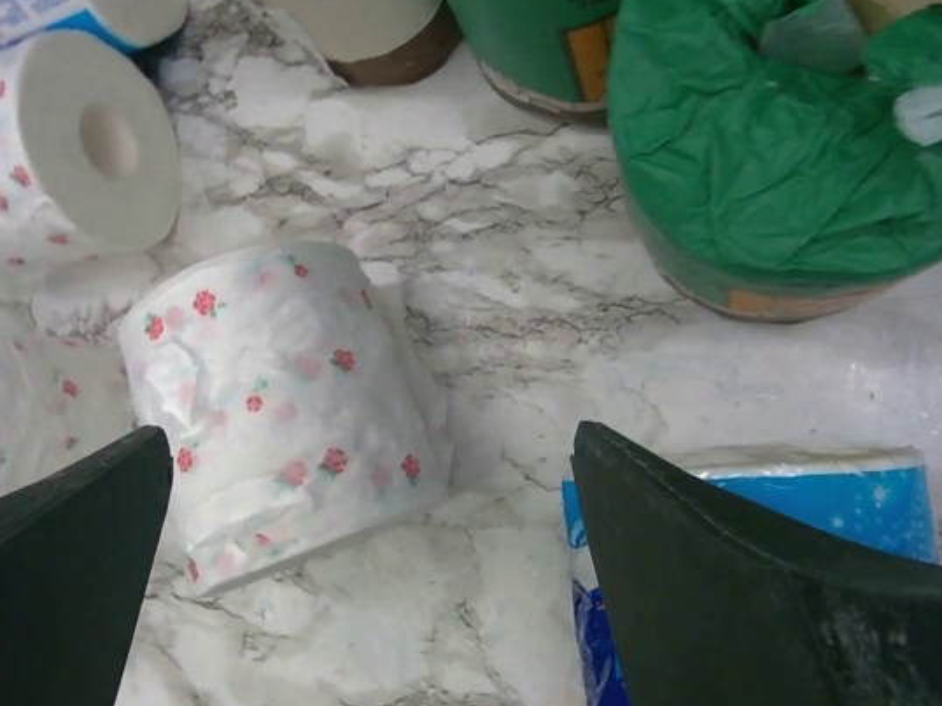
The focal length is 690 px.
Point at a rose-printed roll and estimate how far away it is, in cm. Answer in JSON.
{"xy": [265, 361], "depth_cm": 24.9}
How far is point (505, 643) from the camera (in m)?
0.30
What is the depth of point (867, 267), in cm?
16.4
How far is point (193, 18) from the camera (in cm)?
40.9
